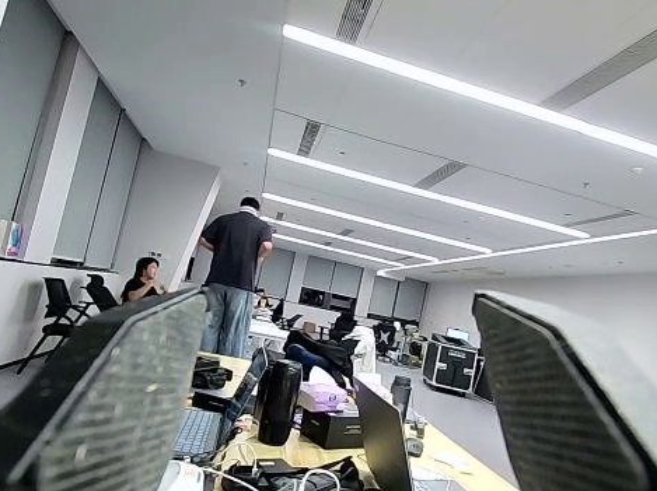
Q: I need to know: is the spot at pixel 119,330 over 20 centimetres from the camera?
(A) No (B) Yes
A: A
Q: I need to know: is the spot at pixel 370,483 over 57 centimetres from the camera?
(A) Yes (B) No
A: A
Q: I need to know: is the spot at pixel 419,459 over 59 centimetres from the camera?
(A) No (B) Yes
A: B
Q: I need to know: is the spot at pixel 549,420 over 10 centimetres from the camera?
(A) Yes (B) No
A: B
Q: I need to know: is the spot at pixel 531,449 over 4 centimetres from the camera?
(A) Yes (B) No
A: A
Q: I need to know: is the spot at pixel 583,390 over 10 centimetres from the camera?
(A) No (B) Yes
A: A
